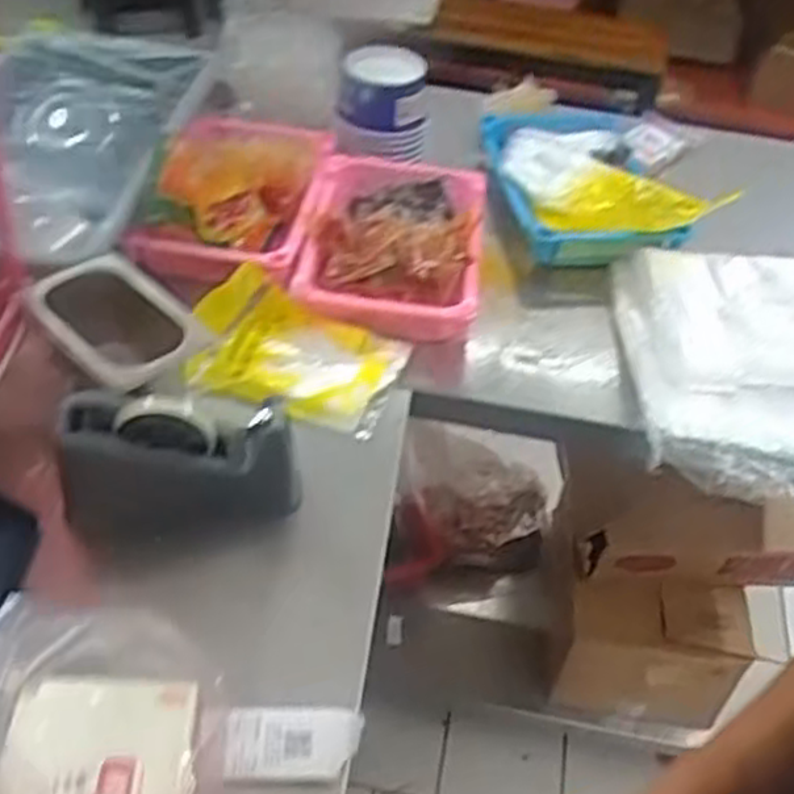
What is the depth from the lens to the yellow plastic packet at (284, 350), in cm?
94.8
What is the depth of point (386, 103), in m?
1.149
